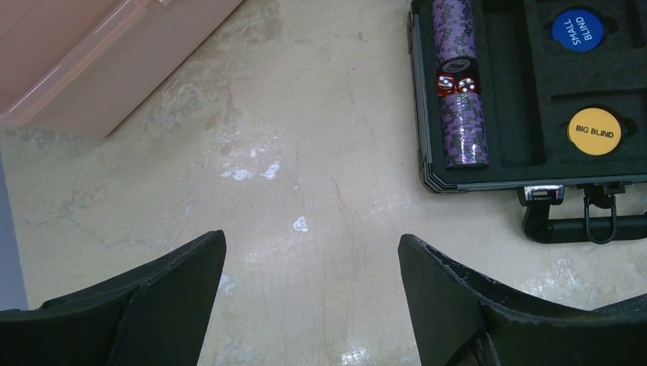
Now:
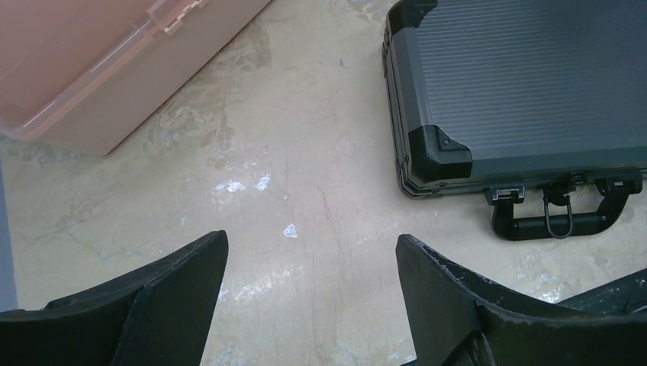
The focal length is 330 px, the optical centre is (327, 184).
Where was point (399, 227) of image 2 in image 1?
[418, 224]
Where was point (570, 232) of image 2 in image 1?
[612, 237]
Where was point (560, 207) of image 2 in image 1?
[603, 209]
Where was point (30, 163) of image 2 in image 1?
[28, 144]
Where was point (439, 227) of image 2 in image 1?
[462, 225]
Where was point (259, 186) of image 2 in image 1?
[267, 174]
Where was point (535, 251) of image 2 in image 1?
[567, 254]
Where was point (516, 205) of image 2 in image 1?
[552, 206]
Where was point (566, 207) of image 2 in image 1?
[610, 210]
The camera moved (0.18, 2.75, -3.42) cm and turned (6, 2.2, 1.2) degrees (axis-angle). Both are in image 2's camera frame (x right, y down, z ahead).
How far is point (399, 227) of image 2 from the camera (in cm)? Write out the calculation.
Match in image 1: (418, 224)
Lens distortion: small
Corrected for the turn = (418, 224) rotated by (-6, -2.2, -1.2) degrees = (407, 257)
Shift in y = 257 - 227 = 30 px
Pixels from centre = 257 - 184 = 73 px
Depth = (focal length × move down - pixels from centre × move ahead) / shift = (330 × 2.75 - 73 × (-3.42)) / 30 = (907.5 - (-249.66)) / 30 = 1157.16 / 30 = 38.6 cm
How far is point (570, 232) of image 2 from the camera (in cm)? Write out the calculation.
Match in image 1: (612, 237)
Lens distortion: small
Corrected for the turn = (612, 237) rotated by (-6, -2.2, -1.2) degrees = (598, 265)
Shift in y = 265 - 232 = 33 px
Pixels from centre = 265 - 184 = 81 px
Depth = (focal length × move down - pixels from centre × move ahead) / shift = (330 × 2.75 - 81 × (-3.42)) / 33 = (907.5 - (-277.02)) / 33 = 1184.52 / 33 = 35.9 cm
